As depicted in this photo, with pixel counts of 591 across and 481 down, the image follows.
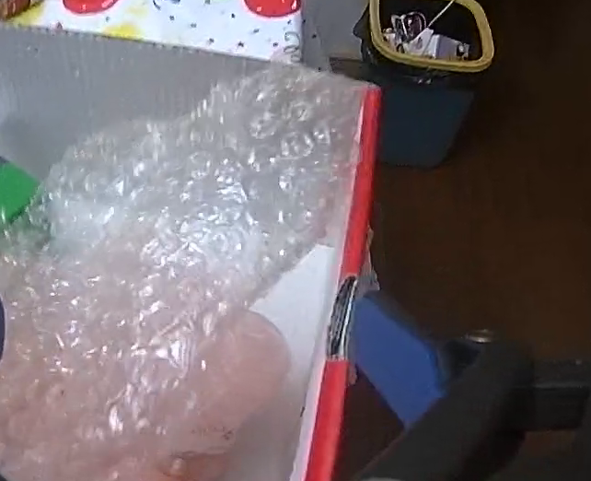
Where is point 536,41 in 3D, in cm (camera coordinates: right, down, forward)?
(64.3, -49.3, 166.5)

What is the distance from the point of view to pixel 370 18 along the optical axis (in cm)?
116.5

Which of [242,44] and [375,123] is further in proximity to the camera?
[242,44]

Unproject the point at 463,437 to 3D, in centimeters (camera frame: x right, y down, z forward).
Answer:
(2.0, 2.3, 7.5)

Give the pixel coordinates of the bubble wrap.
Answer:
[159, 211]

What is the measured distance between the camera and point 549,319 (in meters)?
1.20

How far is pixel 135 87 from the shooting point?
0.28 meters

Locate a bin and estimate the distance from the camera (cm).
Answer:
(424, 64), 113.1 cm

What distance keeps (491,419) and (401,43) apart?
3.989 ft

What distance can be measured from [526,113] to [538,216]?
0.965 feet

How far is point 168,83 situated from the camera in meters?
0.27

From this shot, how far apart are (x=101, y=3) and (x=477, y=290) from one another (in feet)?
3.11

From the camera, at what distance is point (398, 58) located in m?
1.13

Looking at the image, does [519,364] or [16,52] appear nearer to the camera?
[519,364]

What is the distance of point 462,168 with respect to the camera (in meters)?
1.39

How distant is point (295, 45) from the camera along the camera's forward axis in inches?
16.85

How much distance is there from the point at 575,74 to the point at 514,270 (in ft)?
2.15

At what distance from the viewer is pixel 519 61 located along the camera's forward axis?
5.275 ft

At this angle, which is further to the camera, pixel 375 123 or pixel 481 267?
pixel 481 267
